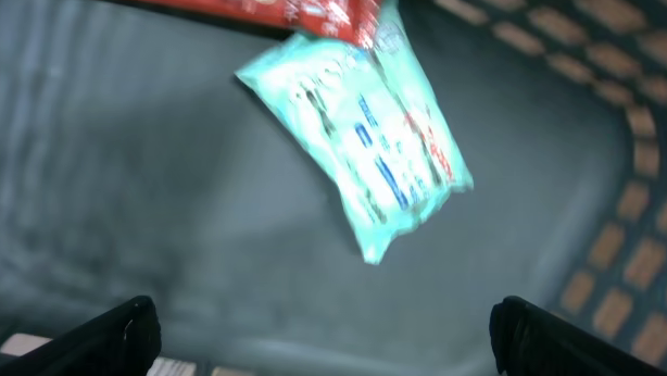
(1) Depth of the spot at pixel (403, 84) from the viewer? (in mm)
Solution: 168
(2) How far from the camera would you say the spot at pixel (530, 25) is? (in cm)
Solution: 15.9
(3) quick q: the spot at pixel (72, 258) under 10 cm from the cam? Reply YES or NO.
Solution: NO
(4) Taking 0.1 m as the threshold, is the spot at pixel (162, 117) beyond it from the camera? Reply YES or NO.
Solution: YES
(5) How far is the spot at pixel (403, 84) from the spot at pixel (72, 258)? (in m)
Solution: 0.197
